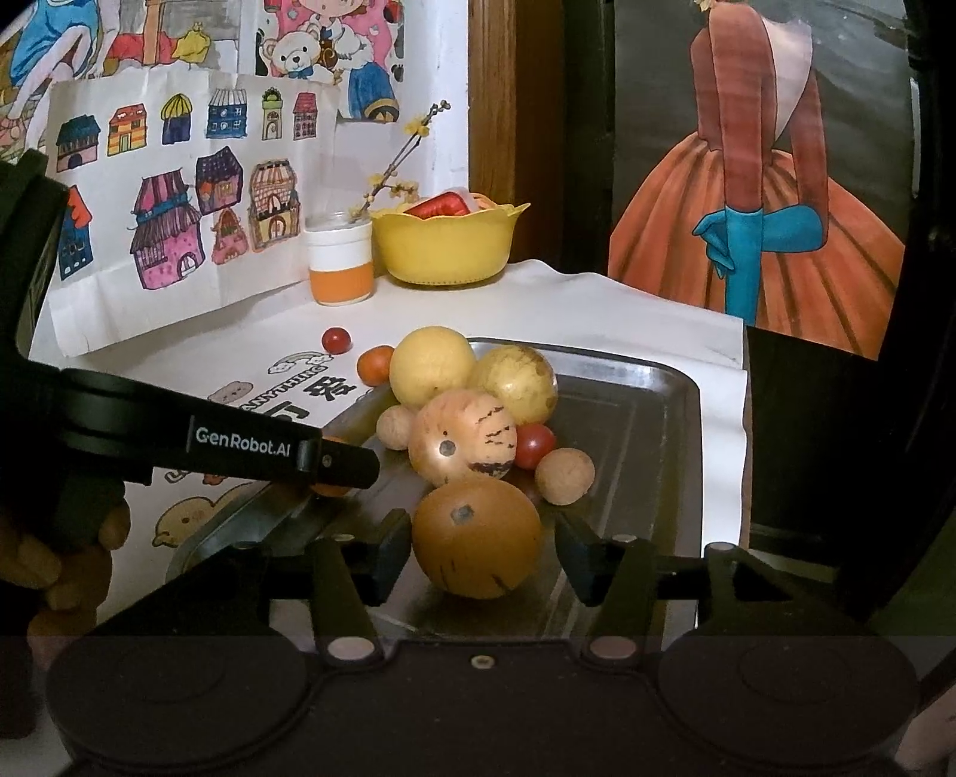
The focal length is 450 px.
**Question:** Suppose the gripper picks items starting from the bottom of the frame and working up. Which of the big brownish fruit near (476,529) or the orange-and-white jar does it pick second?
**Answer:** the orange-and-white jar

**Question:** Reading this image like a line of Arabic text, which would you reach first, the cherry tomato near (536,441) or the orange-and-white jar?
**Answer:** the cherry tomato

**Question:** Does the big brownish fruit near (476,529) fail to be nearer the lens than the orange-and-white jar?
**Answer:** no

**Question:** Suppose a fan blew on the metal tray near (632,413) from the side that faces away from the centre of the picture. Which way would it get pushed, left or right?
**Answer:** left

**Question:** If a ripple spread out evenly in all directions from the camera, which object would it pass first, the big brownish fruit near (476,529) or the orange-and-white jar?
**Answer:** the big brownish fruit

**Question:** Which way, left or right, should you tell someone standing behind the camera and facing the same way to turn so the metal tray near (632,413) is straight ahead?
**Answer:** right

